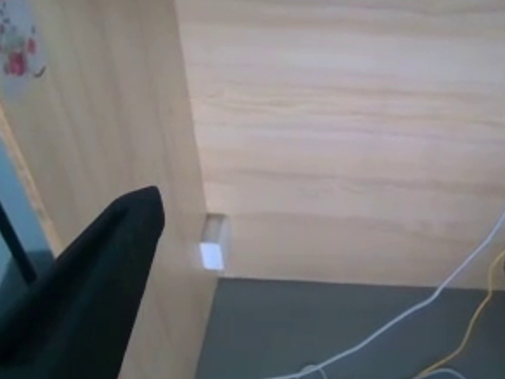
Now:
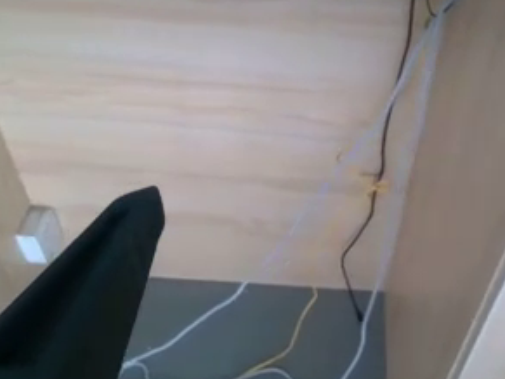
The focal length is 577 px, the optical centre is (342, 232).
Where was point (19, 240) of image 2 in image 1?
[202, 248]
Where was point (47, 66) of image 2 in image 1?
[261, 79]
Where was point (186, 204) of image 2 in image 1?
[361, 209]
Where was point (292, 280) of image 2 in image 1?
[445, 281]
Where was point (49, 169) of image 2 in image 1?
[235, 179]
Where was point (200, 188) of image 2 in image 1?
[379, 194]
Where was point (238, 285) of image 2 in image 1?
[394, 288]
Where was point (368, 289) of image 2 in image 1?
out of view
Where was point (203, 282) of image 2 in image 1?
[359, 285]
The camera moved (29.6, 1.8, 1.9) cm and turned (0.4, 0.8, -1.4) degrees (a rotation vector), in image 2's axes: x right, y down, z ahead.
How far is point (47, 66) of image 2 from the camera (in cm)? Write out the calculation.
Same point in image 1: (261, 79)
Lens distortion: small
Without the rotation = (261, 79) rotated by (-0.4, -0.8, 1.4) degrees = (257, 81)
Shift in x = 257 - 47 = 210 px
Pixels from centre = 257 - 342 = -85 px
Depth = (focal length * move right - pixels from centre * move ahead) / shift = (577 * 29.6 - (-85) * 1.9) / 210 = (17079.2 - (-161.5)) / 210 = 17240.7 / 210 = 82.1 cm
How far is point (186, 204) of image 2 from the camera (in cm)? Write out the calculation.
Same point in image 1: (361, 209)
Lens distortion: small
Without the rotation = (361, 209) rotated by (-0.4, -0.8, 1.4) degrees = (353, 213)
Shift in x = 353 - 186 = 167 px
Pixels from centre = 353 - 342 = 11 px
Depth = (focal length * move right - pixels from centre * move ahead) / shift = (577 * 29.6 - 11 * 1.9) / 167 = (17079.2 - 20.9) / 167 = 17058.3 / 167 = 102.1 cm
